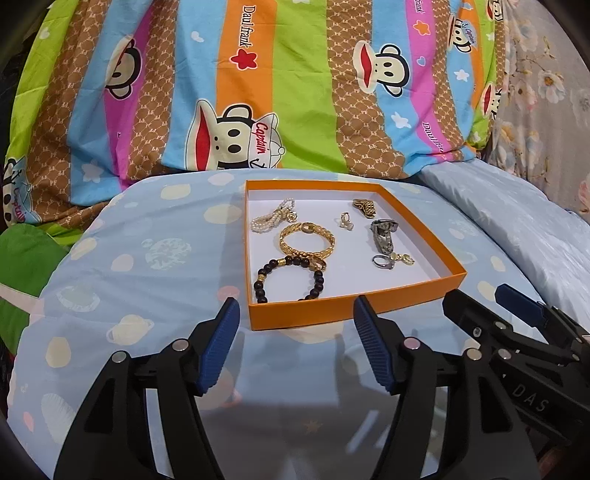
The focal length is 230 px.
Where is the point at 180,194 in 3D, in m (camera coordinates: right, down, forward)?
(-0.176, -0.070, 0.314)

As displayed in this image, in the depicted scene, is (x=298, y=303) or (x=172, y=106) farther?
(x=172, y=106)

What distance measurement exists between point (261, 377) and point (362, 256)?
16.1cm

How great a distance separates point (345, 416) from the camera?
108 mm

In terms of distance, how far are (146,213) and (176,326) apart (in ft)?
0.626

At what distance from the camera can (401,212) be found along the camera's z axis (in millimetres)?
283

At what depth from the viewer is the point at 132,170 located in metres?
0.408

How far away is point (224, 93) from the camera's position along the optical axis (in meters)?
0.399

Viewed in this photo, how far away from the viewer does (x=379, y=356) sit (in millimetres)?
72

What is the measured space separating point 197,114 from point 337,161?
1.048 ft

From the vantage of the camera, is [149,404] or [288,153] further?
[288,153]

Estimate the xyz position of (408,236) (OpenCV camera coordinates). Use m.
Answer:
(0.147, -0.005, 0.270)

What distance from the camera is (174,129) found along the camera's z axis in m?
0.411

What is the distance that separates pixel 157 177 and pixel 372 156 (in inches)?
18.03

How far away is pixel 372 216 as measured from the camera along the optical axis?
30.2cm

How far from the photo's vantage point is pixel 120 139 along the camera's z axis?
15.46 inches

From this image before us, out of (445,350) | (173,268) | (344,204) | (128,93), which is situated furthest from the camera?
(128,93)
